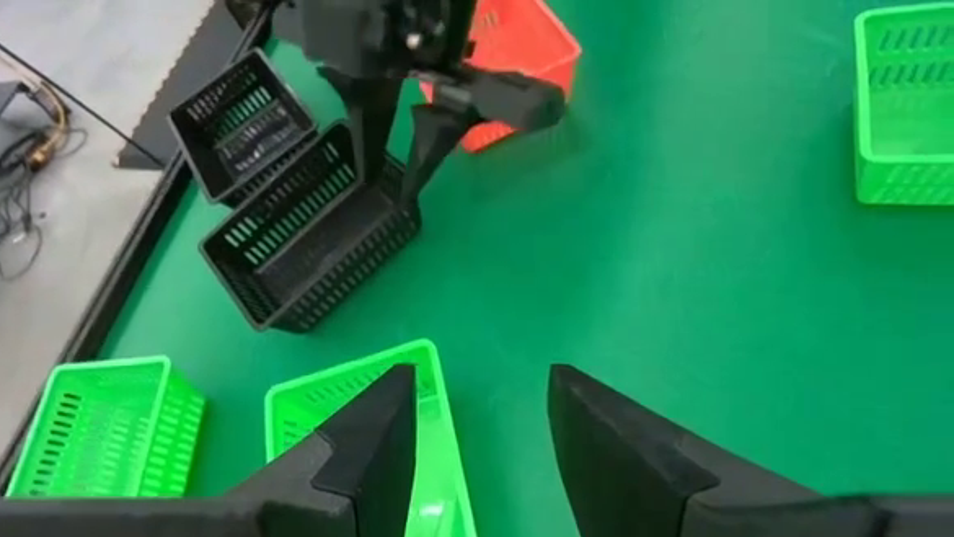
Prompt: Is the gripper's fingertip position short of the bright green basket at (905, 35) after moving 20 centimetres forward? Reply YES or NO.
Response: YES

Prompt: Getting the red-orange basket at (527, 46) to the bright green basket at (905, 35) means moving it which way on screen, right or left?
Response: right

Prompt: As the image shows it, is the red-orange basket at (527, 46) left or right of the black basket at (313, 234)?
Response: right

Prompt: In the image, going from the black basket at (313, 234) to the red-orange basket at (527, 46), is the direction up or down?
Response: up

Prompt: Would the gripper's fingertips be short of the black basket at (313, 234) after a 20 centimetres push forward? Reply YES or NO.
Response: YES

